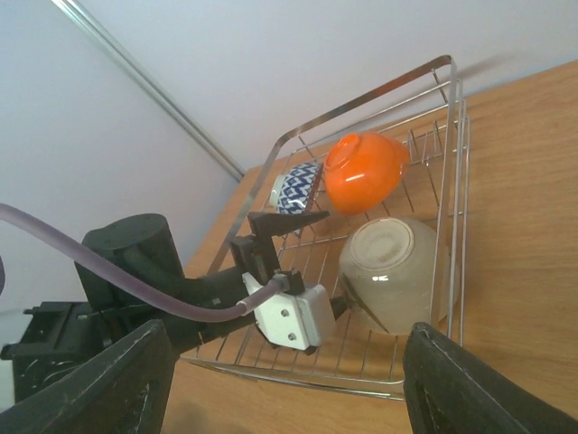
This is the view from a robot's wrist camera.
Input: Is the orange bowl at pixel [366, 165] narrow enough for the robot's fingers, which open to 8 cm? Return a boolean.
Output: False
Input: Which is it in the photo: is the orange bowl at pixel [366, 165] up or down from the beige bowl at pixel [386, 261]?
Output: Up
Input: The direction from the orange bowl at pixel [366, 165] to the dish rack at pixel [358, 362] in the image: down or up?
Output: Down
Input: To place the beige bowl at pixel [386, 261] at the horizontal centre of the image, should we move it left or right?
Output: Left
